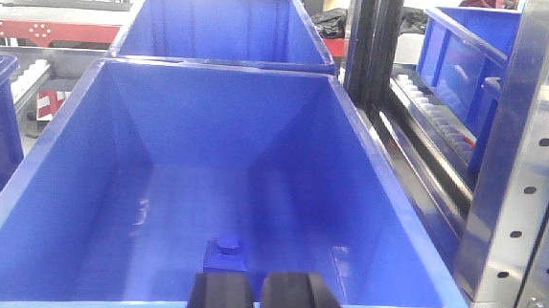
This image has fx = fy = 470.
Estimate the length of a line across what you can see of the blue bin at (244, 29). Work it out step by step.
Actual span ≈ 34.5 cm
Edge pixels: (129, 20), (318, 35)
Apparent span = √((318 − 129)² + (35 − 20)²) = 190 px
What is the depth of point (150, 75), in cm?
68.7
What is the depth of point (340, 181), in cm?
59.4
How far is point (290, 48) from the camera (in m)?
1.047
